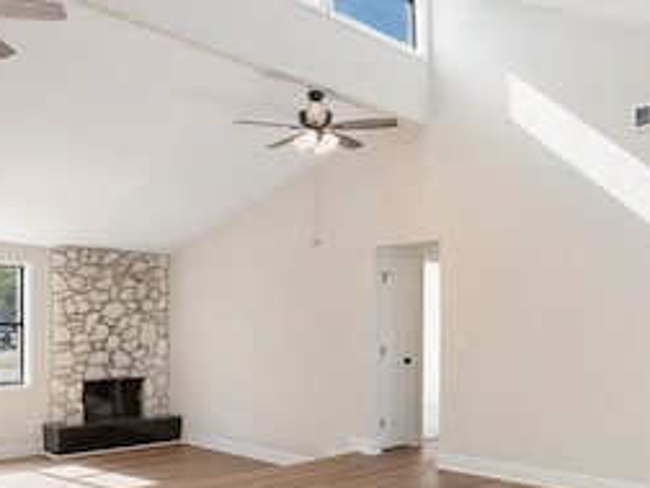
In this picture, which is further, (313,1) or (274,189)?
(274,189)

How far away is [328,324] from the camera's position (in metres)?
7.61

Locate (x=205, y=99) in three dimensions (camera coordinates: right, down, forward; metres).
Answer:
(-1.06, -1.23, 6.27)

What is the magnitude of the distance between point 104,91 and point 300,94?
5.59ft

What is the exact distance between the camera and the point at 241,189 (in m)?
8.21

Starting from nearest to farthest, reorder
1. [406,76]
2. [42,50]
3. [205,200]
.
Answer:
1. [42,50]
2. [406,76]
3. [205,200]

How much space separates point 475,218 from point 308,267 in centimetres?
224

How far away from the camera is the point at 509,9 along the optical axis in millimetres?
6350

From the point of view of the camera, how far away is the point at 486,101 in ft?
21.0

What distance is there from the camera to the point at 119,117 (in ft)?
20.1

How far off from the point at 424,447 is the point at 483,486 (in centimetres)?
179

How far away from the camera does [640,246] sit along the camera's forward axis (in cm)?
535

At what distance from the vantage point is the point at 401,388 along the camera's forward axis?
24.6 feet

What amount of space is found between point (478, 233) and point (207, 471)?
13.0 ft

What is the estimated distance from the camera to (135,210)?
807 centimetres

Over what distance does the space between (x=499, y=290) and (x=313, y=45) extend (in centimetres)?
260

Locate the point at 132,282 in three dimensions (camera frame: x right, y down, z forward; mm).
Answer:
(-2614, 573, 9341)

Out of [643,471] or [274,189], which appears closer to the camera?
[643,471]

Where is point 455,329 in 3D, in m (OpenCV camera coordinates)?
(1.21, 0.82, 6.38)

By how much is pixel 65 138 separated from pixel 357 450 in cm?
420

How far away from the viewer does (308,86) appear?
19.2ft

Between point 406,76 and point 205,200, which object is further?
point 205,200

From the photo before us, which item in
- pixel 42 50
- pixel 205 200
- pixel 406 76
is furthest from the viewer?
pixel 205 200
